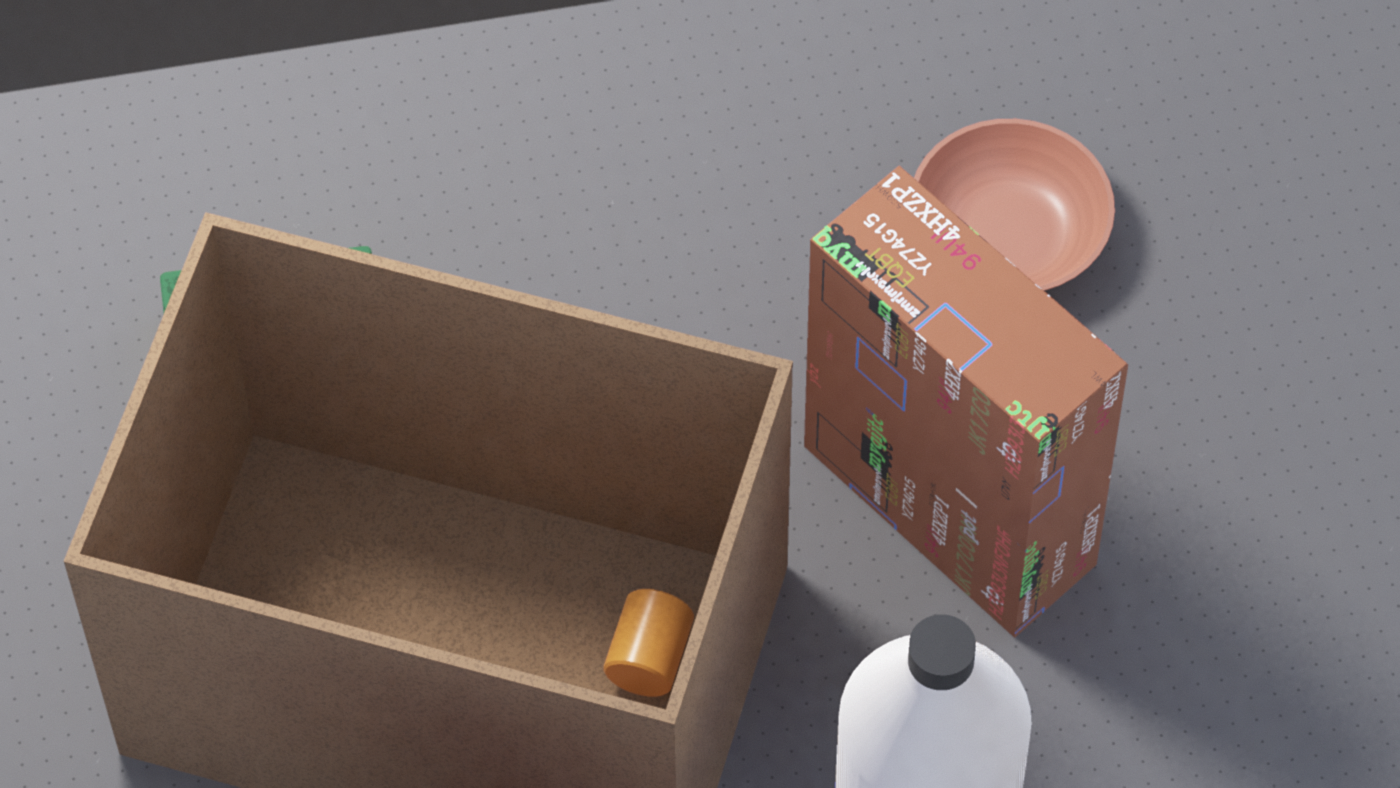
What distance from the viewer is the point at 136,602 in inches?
83.51

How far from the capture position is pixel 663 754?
2095mm

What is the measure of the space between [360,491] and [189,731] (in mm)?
188

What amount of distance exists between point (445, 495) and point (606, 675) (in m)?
0.143

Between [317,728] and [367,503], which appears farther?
[367,503]

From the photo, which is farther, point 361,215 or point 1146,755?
point 361,215

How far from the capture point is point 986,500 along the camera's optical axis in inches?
87.97

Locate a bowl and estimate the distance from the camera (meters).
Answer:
[1025,194], 2.452 meters

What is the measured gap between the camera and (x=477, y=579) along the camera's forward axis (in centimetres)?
234.1

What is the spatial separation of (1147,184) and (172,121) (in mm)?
541

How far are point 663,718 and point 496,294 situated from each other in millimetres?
241

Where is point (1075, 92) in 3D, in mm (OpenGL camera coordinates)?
(209, 168, -2489)

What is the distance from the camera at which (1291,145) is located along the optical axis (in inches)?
97.28

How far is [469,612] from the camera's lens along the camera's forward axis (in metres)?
2.332

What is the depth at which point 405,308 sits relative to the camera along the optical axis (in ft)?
7.251

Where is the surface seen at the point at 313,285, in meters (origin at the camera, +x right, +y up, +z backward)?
(-0.192, 0.054, -2.217)

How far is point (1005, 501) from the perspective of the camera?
2.216 meters
